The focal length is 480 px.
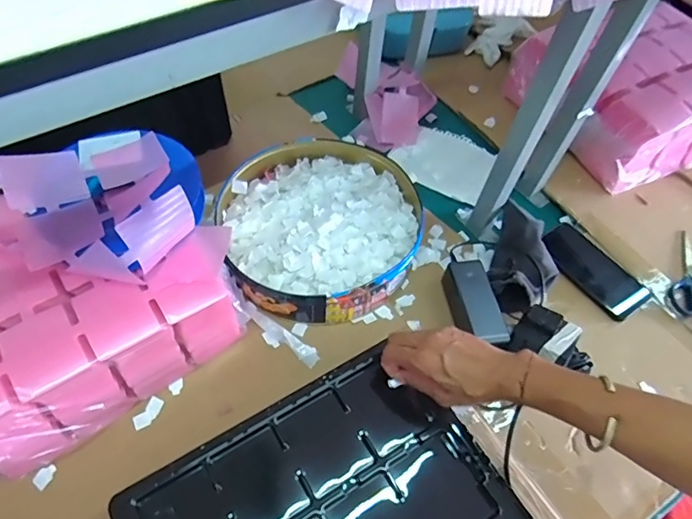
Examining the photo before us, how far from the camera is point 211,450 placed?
51.6 cm

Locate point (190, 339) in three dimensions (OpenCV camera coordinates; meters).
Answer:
(-0.195, 0.100, 0.590)

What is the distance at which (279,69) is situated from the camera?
36.38 inches

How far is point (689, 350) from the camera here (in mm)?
707

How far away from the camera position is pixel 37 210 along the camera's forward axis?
54.6 centimetres

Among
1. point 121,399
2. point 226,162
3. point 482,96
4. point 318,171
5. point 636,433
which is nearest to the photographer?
point 636,433

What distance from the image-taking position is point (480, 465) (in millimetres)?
540

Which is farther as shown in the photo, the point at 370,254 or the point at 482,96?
the point at 482,96

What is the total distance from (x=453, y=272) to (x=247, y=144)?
47.1 centimetres

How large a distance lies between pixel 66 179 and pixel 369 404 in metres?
0.476

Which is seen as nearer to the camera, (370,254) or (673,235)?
(370,254)

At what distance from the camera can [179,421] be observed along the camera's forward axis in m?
0.608

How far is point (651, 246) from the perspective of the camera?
797mm

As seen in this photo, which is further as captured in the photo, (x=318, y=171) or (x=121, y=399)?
(x=318, y=171)

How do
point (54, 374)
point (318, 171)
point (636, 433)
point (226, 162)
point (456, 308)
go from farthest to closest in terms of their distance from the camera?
1. point (226, 162)
2. point (318, 171)
3. point (456, 308)
4. point (54, 374)
5. point (636, 433)

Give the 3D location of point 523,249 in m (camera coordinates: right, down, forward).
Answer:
(0.254, -0.014, 0.714)

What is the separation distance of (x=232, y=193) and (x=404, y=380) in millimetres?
390

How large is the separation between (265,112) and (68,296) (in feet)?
1.749

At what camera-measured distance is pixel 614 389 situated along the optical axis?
434mm

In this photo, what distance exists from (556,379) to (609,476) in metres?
0.255

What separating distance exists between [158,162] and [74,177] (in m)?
0.102

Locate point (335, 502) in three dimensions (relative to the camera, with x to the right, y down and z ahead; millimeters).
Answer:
(-13, 256, 506)

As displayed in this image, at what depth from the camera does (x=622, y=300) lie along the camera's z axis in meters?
0.737
